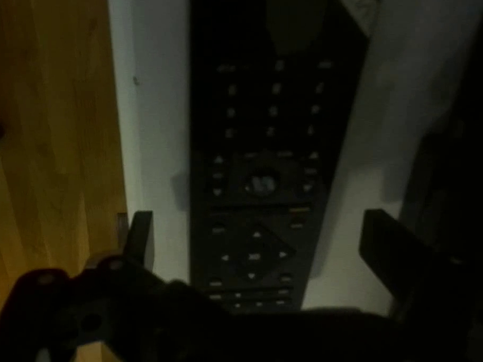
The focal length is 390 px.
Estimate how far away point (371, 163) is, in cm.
15.9
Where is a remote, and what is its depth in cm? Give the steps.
Pixel: (266, 150)
Edges: (189, 147), (341, 147)
Size in pixels = 341 - 189 = 152 px
Physical size ≈ 5.9 cm
Distance = focal length × physical size / size in pixels = 390 × 5.9 / 152 = 15.1 cm
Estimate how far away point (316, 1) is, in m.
0.12
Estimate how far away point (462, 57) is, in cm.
13.8
